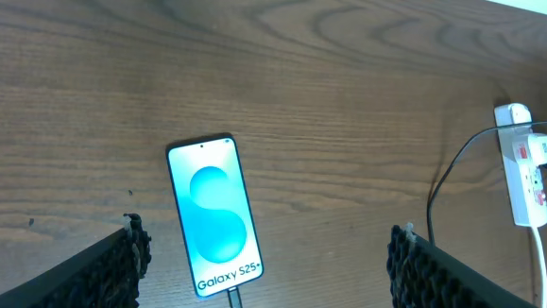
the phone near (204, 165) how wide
Approx. 2.9 in.
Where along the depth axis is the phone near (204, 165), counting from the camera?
Approx. 12.8 in.
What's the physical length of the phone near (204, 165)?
Approx. 6.3 in.
